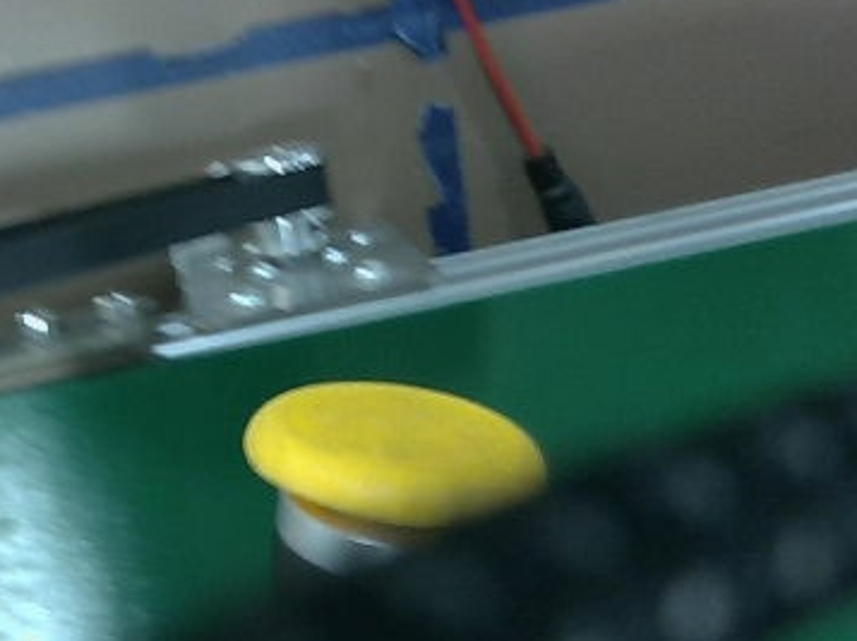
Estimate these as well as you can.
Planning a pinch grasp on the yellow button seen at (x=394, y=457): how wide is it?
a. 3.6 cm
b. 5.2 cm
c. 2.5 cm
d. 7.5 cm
a
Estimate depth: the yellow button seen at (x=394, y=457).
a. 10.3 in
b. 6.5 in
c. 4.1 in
b
